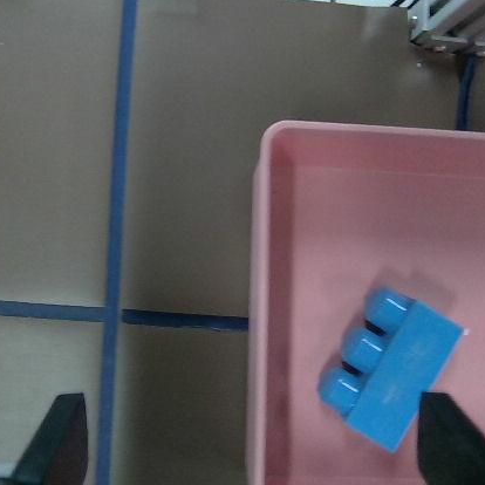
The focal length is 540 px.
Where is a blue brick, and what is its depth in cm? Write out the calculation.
Position in the image: (400, 362)
Opposite edges: (351, 427), (423, 303)
Span in the image = sqrt((423 - 351)**2 + (427 - 303)**2) = 143 px
True span ~ 9.2 cm
Distance = focal length * true span / span in the image = 540 * 9.2 / 143 = 34.7 cm
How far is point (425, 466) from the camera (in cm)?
14.1
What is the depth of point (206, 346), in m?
0.41
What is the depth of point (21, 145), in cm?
40.0
